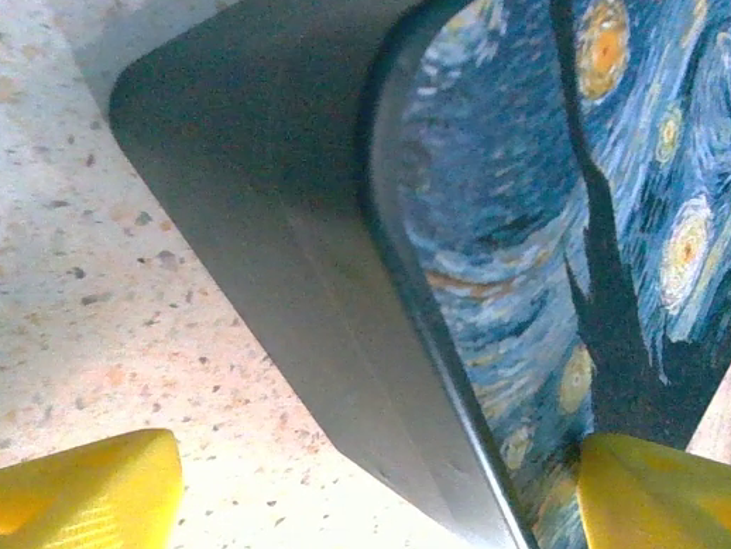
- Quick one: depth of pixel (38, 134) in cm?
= 9.4
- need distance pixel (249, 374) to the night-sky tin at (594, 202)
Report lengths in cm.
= 9.3
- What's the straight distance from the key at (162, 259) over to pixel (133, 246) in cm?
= Not found.
